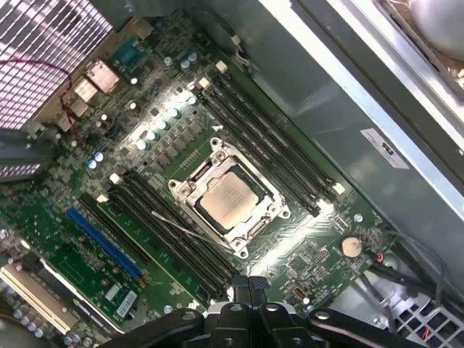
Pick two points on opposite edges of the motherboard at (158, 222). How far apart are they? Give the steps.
Real span ≈ 32.4 cm
Edges: (34, 331), (284, 114)
Span in the image = √((284 - 34)² + (331 - 114)²) = 331 px
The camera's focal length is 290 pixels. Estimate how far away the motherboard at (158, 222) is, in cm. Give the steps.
Distance from the camera = focal length × real span / span in the image = 290 × 32.4 / 331 = 28.4 cm
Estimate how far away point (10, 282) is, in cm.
26.4
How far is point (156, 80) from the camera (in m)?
0.265
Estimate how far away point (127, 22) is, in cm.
23.2
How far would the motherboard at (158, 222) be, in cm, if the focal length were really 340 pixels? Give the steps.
Distance from the camera = focal length × real span / span in the image = 340 × 32.4 / 331 = 33.3 cm
